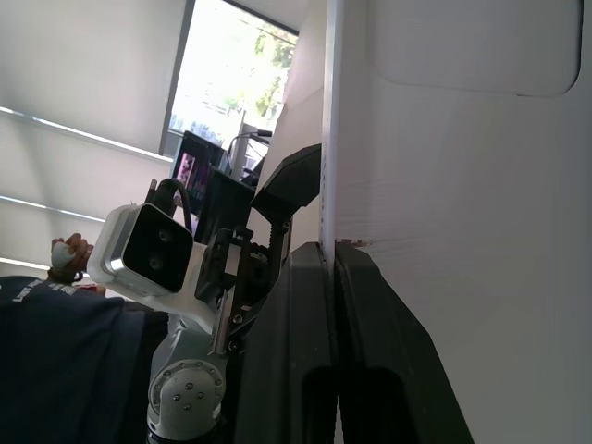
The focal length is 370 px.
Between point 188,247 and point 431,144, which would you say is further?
point 188,247

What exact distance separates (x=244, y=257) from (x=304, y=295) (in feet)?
0.45

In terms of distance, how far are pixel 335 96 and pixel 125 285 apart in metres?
0.14

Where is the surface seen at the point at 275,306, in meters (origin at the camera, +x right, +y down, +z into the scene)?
(-0.003, 0.016, 0.068)

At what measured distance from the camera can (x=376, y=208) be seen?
11.3 centimetres

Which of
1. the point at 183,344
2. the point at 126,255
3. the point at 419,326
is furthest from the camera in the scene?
the point at 183,344

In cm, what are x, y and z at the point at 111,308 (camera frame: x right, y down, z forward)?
(-41.5, 20.1, 83.7)

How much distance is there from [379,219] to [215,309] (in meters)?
0.12

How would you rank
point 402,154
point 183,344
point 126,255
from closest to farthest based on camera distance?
point 402,154 → point 126,255 → point 183,344

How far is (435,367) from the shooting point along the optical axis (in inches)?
2.36

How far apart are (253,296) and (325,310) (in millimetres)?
138

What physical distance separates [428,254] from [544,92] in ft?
0.29

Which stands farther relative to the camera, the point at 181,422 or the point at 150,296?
the point at 181,422

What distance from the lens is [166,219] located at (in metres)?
0.20

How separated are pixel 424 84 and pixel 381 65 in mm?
17

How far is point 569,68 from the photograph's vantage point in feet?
0.47

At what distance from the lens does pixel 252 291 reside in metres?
0.20

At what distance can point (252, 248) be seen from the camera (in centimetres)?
21.1

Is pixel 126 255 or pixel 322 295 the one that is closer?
pixel 322 295

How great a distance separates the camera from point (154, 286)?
7.21 inches

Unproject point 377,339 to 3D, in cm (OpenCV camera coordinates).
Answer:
(1.5, 2.0, 6.3)

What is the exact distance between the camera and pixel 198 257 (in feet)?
0.67

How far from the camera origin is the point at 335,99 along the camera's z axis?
0.09 meters
